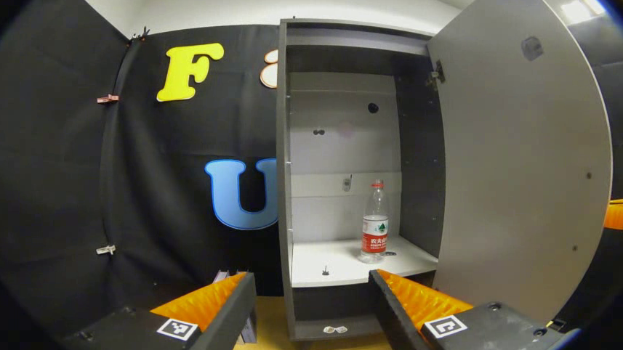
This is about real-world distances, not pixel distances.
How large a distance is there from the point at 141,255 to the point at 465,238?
1.124 m

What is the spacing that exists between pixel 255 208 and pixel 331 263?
398 mm

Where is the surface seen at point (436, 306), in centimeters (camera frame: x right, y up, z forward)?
(6.4, -7.7, 8.9)

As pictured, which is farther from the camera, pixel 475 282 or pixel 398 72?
pixel 398 72

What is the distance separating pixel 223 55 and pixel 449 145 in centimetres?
91.6

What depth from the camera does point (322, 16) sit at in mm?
864

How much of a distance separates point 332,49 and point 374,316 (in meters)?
0.787

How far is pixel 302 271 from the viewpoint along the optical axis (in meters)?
0.508

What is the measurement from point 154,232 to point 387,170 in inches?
37.03

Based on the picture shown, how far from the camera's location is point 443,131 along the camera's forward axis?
0.461 metres

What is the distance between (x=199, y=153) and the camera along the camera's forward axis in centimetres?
80.0

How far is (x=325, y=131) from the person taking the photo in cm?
70.9

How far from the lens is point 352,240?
0.715 meters

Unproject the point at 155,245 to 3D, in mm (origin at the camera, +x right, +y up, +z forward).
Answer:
(-651, -343, 775)

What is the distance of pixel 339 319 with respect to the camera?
0.530 meters

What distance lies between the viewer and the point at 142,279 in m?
0.750

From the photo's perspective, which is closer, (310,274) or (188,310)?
(188,310)

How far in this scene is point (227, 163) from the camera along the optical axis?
2.674 feet

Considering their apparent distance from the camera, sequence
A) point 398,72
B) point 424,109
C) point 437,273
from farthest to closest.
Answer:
point 398,72, point 424,109, point 437,273

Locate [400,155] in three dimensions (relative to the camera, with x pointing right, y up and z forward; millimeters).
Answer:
(296, 71, 734)

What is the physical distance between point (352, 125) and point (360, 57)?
258 millimetres

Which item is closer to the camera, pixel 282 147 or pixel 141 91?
pixel 282 147

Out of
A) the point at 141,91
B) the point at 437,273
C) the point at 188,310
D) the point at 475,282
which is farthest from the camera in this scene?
the point at 141,91
